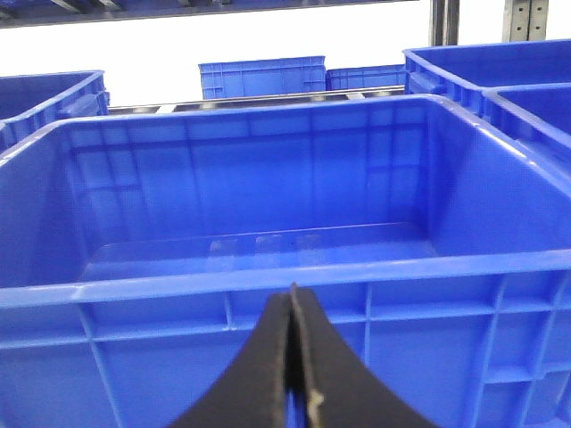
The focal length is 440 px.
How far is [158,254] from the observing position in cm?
51.3

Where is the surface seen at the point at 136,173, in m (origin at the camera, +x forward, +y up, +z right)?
(0.499, 0.036, -0.173)

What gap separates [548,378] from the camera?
0.24m

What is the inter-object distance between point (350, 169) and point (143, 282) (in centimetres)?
34.0

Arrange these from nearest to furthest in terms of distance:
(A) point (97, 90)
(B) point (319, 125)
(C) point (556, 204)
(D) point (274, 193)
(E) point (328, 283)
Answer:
(E) point (328, 283), (C) point (556, 204), (B) point (319, 125), (D) point (274, 193), (A) point (97, 90)

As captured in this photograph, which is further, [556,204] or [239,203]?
[239,203]

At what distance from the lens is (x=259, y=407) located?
0.218 ft

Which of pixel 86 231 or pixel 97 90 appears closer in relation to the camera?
pixel 86 231

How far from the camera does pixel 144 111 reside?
3.571ft

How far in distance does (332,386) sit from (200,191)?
1.495 feet

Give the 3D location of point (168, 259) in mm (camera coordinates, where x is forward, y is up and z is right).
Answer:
(503, -63, -138)

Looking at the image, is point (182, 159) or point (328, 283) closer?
point (328, 283)

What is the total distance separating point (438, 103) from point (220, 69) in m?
1.06

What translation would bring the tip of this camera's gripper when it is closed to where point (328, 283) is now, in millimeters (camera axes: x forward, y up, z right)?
(87, -5, 18)

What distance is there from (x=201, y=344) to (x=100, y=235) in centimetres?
35.3

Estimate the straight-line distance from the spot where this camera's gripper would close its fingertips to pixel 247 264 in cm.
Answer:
37.5

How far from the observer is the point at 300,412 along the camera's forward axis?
0.308 feet

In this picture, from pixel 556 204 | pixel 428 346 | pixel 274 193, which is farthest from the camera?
pixel 274 193

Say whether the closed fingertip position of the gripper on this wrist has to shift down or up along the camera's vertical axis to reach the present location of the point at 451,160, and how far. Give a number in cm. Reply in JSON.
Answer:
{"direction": "up", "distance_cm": 7.5}

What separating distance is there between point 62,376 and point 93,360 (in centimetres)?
2.1

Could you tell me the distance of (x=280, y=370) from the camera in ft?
0.26

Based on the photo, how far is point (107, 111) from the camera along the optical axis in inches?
29.75

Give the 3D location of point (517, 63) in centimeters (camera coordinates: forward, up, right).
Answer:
(77.0, 24.6, 40.0)

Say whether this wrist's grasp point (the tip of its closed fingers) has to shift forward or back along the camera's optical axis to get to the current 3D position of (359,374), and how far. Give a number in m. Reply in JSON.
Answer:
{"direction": "back", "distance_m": 0.042}

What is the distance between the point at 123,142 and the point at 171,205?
0.293ft

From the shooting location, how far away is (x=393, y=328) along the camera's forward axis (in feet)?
0.73

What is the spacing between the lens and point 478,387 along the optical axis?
9.47 inches
